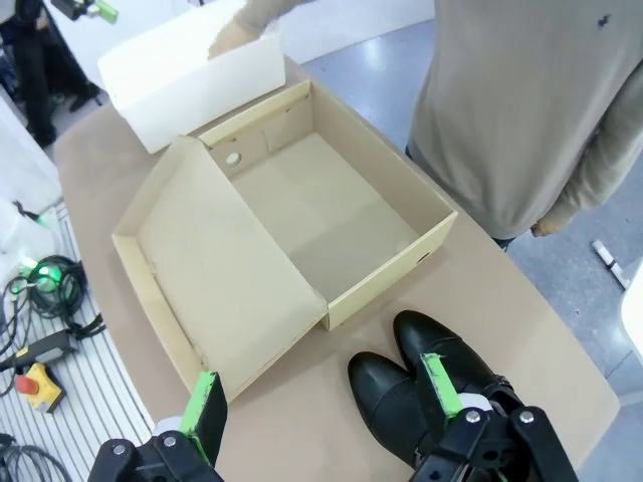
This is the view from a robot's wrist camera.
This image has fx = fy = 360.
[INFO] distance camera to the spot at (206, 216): 499 mm
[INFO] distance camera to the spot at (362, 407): 438 mm
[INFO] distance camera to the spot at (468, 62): 464 mm
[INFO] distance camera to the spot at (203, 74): 591 mm
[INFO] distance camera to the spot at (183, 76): 566 mm
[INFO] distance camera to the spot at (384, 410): 418 mm
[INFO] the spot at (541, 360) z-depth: 473 mm
